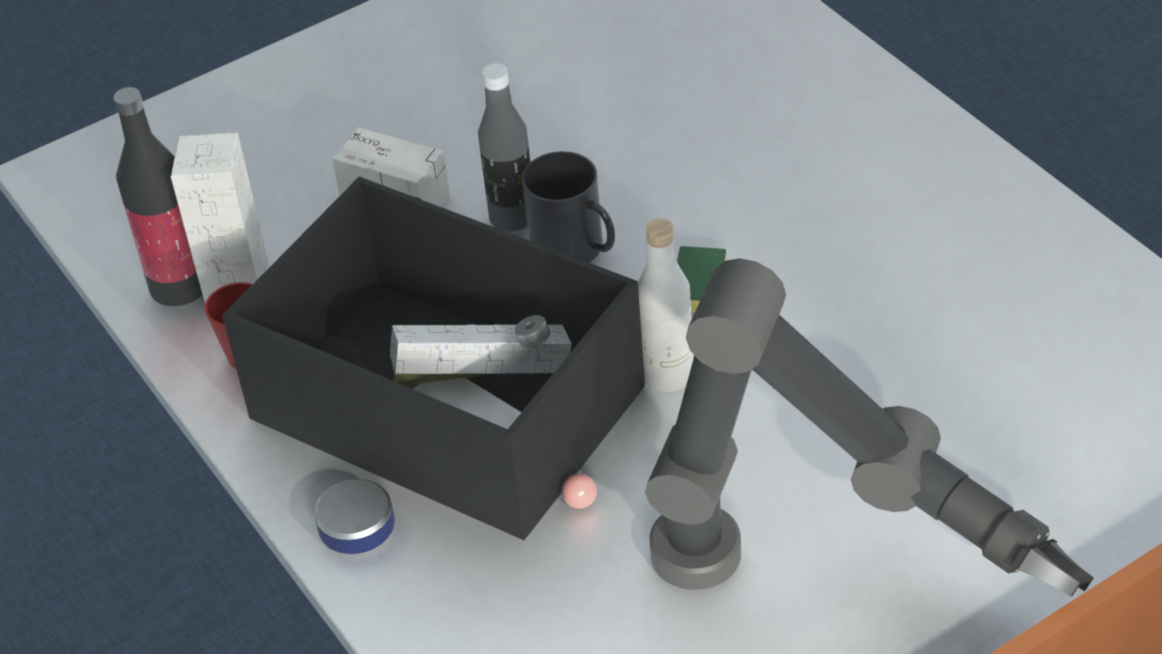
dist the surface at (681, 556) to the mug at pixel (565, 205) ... 0.50 metres.
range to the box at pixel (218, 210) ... 2.54 metres.
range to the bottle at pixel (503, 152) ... 2.62 metres.
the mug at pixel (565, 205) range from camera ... 2.58 metres.
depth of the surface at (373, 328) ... 2.61 metres.
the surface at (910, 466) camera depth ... 2.18 metres.
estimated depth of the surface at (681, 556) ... 2.29 metres.
